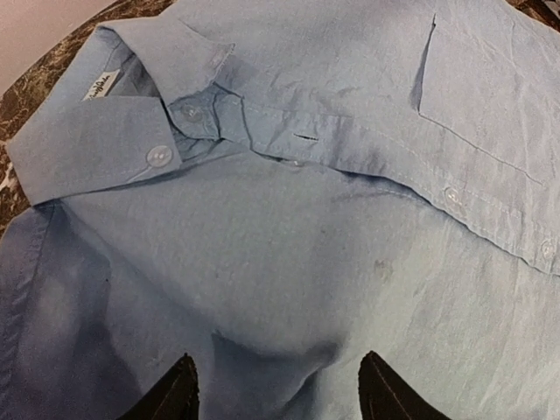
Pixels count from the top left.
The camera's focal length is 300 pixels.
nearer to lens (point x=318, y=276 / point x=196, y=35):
Point x=318, y=276
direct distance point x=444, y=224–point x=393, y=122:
6.2 centimeters
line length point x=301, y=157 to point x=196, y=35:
10.4 centimeters
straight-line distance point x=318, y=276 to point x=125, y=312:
9.2 centimeters
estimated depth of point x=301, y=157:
14.7 centimeters
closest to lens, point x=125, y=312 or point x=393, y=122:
Point x=125, y=312
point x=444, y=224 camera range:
13.6 centimeters
